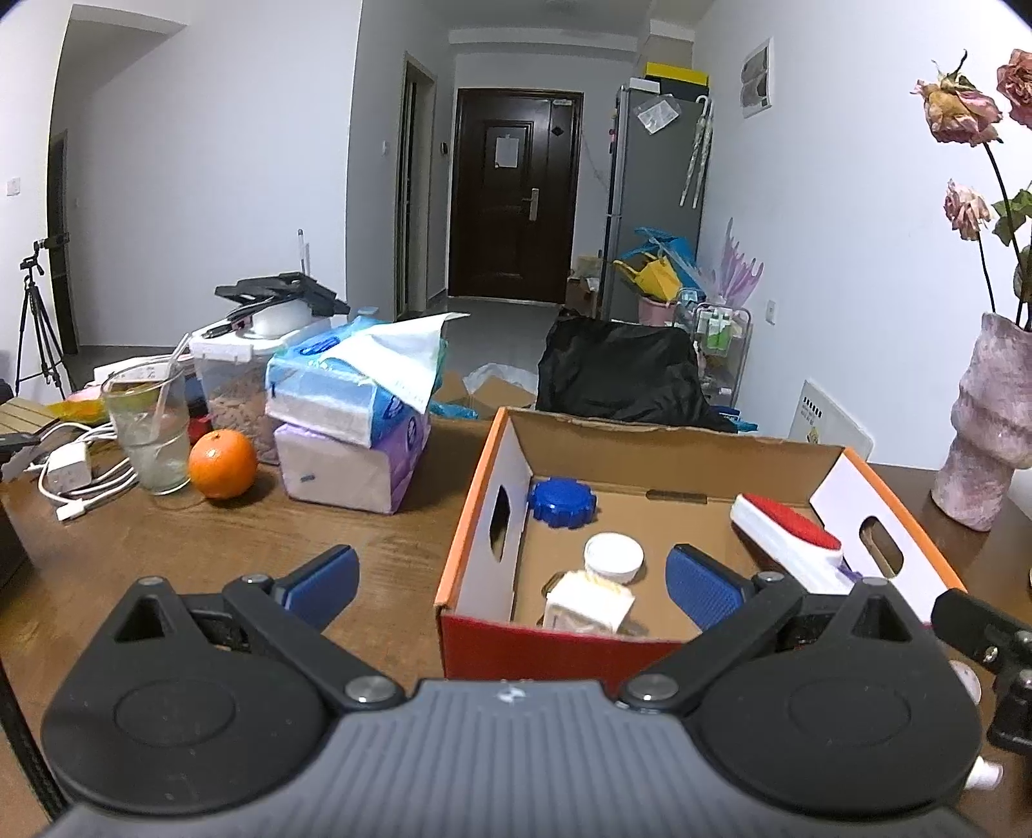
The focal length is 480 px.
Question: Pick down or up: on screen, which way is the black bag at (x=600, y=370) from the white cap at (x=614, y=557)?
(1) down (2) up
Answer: 2

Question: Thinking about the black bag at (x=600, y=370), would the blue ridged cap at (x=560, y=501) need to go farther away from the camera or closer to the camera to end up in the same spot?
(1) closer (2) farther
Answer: 2

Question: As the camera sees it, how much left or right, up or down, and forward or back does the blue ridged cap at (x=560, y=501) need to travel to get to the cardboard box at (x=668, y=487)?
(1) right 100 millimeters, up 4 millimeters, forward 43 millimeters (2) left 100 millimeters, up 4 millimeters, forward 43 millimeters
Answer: 1

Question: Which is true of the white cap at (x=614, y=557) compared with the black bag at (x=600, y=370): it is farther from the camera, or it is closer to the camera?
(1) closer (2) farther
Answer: 1

